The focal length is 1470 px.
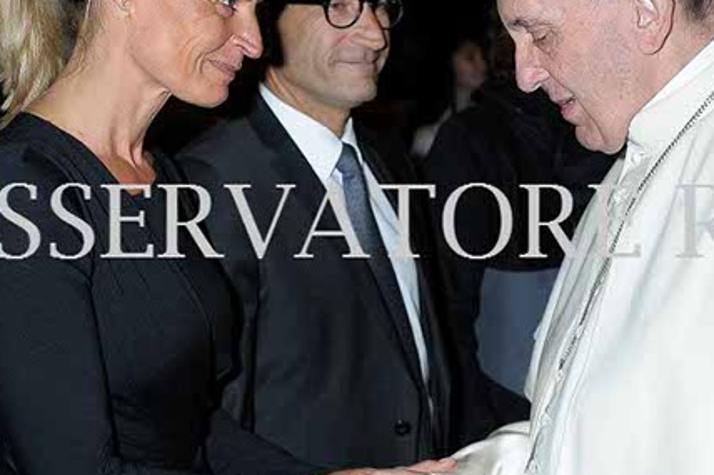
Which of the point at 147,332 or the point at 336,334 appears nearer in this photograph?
the point at 147,332

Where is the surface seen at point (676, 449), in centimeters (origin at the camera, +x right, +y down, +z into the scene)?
(41, 27, 185)

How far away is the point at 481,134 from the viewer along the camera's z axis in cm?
356

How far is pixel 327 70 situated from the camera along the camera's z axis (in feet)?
9.52

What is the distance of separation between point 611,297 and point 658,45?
0.36 metres

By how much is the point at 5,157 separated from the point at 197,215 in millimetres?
518

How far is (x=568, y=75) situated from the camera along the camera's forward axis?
2.12 meters

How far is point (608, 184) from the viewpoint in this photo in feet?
8.01

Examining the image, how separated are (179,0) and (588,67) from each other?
2.02 ft

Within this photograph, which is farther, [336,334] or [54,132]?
[336,334]

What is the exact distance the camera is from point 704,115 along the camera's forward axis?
2.04 meters

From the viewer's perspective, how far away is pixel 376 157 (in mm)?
3027

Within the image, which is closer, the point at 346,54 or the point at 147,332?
the point at 147,332

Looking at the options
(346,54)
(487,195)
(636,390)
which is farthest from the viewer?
(487,195)

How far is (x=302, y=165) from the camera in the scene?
2.76 m

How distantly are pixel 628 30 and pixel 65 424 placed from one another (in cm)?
94

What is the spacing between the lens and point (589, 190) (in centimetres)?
363

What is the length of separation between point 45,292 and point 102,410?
0.58ft

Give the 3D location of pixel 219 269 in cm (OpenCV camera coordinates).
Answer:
(-23, 5, 247)

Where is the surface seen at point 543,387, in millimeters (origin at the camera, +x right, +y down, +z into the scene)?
(286, 231, 2251)

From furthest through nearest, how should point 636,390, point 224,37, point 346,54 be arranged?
point 346,54 > point 224,37 > point 636,390

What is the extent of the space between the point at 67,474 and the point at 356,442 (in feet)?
2.50

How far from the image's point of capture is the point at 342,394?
2.61m
